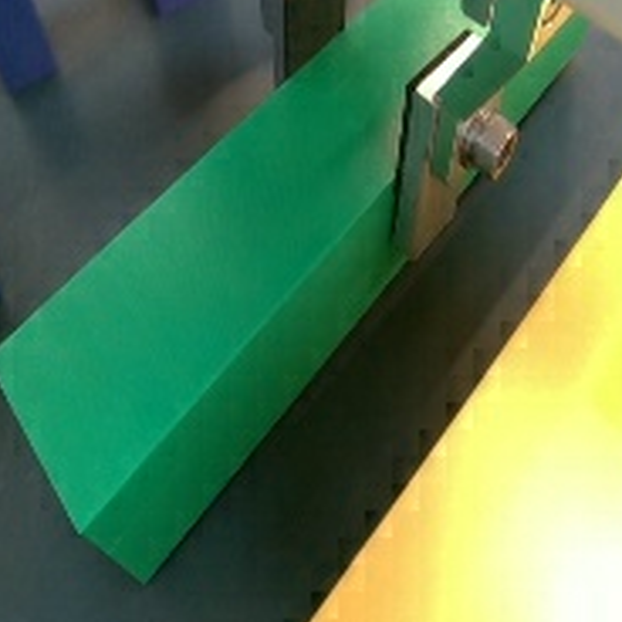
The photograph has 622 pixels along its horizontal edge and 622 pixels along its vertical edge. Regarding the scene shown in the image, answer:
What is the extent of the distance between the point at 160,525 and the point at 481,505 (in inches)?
2.73

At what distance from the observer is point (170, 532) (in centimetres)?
12.1

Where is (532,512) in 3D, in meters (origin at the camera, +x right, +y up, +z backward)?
(0.033, -0.023, -0.079)

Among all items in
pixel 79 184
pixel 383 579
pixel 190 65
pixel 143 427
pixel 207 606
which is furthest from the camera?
pixel 190 65

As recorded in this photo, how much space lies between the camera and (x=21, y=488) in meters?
0.139

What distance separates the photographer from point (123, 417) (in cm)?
10.0

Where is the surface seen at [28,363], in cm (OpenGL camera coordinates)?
(-5.5, -0.8, -10.4)

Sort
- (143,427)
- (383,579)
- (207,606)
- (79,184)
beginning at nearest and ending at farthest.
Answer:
(383,579)
(143,427)
(207,606)
(79,184)

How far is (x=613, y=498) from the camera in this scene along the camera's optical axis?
8.0 centimetres

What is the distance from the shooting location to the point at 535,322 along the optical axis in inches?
3.64

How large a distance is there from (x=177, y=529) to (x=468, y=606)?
73mm

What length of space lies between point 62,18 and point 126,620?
7.11 inches

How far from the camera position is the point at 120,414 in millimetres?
101

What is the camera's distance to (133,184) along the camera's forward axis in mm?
179

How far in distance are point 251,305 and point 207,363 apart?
0.040 feet

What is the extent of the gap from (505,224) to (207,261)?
0.102 meters

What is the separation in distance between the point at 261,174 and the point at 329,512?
6.5cm

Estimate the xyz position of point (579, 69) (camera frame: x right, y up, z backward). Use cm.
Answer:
(10.4, 7.0, -19.7)

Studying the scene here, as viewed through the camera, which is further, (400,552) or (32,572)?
(32,572)

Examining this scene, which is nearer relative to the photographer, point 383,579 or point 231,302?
point 383,579

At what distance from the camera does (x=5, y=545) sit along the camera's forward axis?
0.134 metres

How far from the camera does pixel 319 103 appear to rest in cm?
12.9

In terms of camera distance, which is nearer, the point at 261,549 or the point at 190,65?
the point at 261,549
